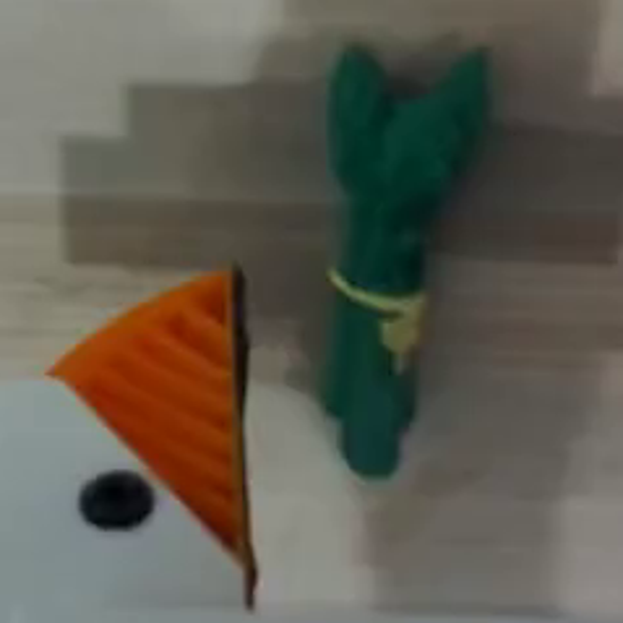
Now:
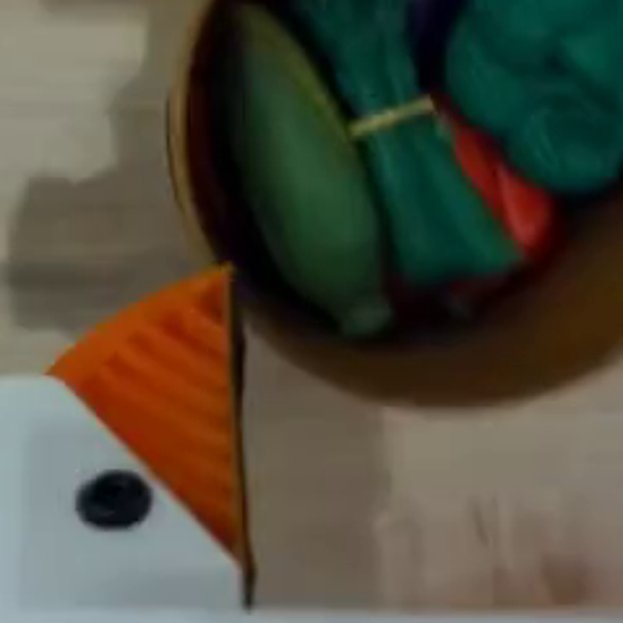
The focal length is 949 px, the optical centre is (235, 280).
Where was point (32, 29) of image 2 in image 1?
out of view
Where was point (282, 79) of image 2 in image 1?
out of view
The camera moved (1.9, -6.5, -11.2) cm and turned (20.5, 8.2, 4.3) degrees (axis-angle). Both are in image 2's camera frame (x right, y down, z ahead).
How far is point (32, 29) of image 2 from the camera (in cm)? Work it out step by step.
Same point in image 1: out of view, so can't triangulate
Estimated depth ≈ 29.0 cm
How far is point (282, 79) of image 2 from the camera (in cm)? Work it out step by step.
Same point in image 1: out of view, so can't triangulate
Estimated depth ≈ 23.1 cm
